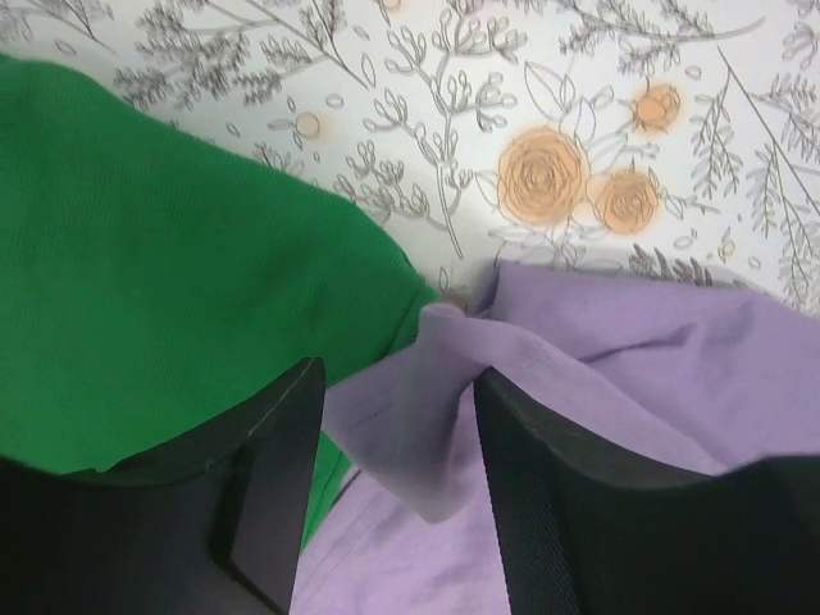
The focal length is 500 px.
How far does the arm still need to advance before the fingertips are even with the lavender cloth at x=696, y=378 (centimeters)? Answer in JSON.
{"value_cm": 4.3}
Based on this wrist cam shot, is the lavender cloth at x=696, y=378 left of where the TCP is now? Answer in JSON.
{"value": false}
